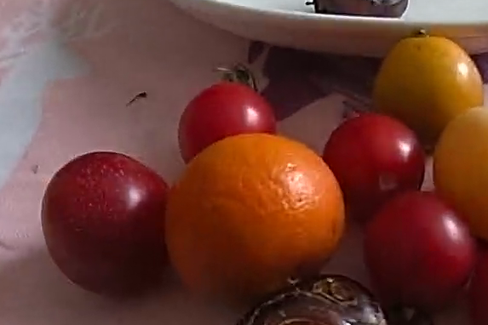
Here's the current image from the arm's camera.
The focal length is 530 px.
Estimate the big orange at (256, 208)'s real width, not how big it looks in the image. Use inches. roughly 1.7 in
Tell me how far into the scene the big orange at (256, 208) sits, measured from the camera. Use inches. roughly 4.5 in
